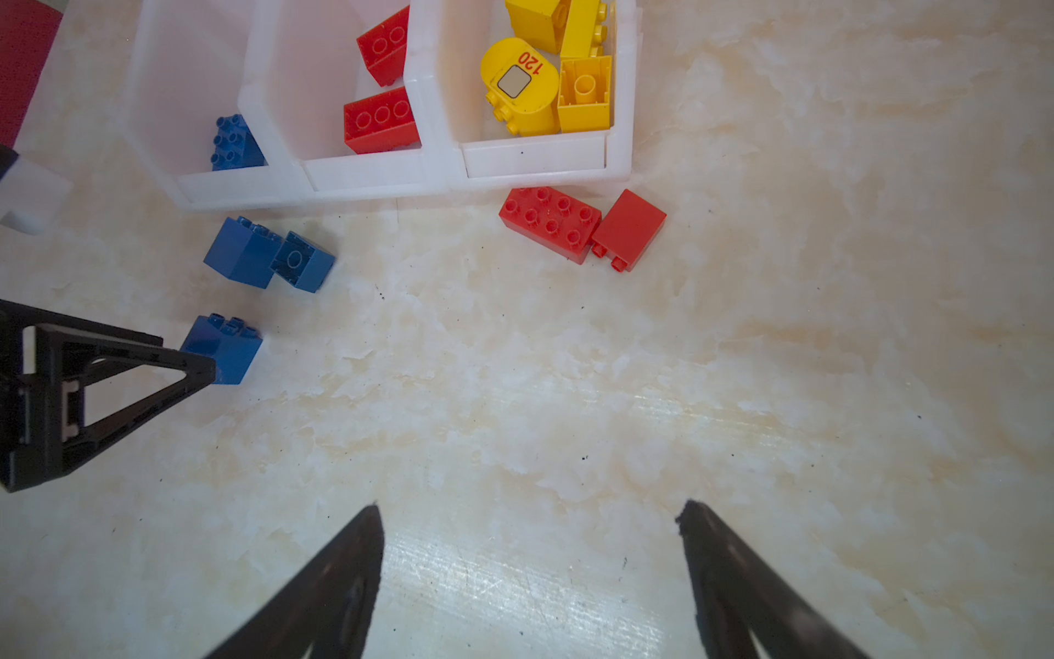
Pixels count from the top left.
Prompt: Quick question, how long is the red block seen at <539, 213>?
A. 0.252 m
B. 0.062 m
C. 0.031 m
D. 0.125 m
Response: B

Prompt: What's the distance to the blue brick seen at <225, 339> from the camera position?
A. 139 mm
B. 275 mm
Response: B

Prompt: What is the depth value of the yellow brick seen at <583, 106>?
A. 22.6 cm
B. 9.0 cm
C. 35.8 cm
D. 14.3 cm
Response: A

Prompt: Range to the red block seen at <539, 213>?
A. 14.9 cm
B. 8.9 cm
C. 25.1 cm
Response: C

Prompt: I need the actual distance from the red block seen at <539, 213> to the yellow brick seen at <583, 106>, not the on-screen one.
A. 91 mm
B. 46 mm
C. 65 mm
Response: C

